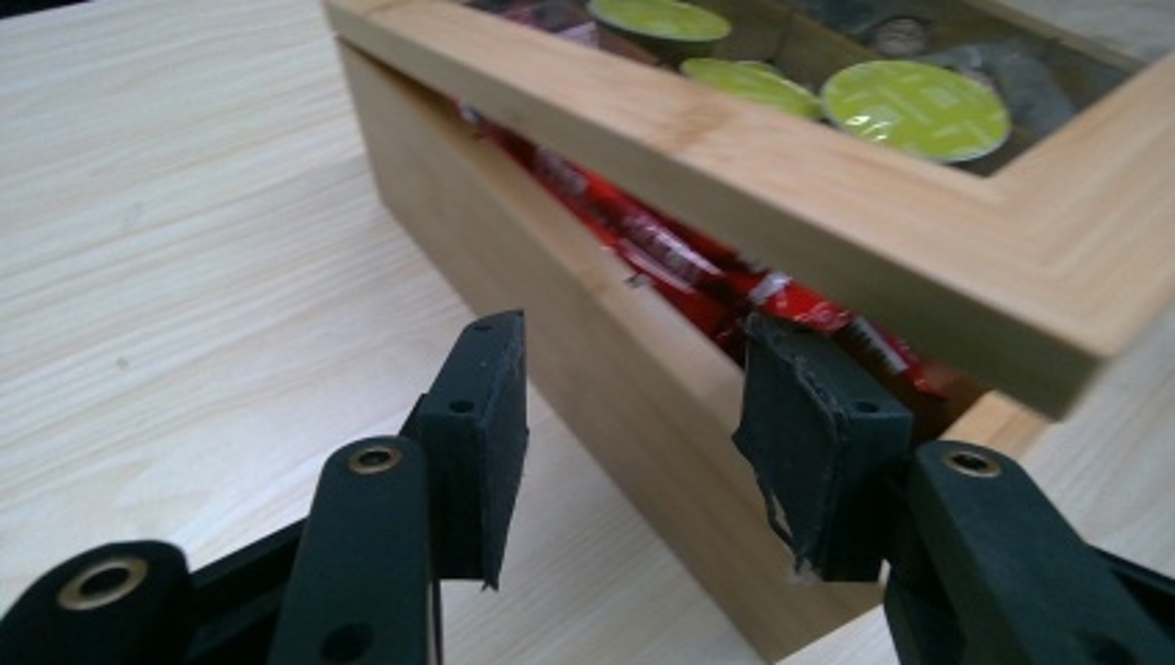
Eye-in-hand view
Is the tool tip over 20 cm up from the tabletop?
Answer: Nope
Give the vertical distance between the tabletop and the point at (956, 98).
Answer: Approximately 8.3 cm
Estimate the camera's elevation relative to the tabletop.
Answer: Approximately 18.0 cm
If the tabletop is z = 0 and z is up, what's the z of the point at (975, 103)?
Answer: Approximately 8.3 cm
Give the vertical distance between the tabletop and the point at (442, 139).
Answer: Approximately 7.5 cm
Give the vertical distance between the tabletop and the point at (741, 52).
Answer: Approximately 6.4 cm
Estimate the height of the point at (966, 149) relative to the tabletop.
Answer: Approximately 8.1 cm
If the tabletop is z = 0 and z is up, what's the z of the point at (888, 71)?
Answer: Approximately 8.2 cm
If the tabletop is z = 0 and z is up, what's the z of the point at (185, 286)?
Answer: Approximately 0.0 cm
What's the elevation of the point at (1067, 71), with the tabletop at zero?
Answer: Approximately 7.0 cm
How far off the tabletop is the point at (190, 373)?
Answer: Approximately 0.0 cm
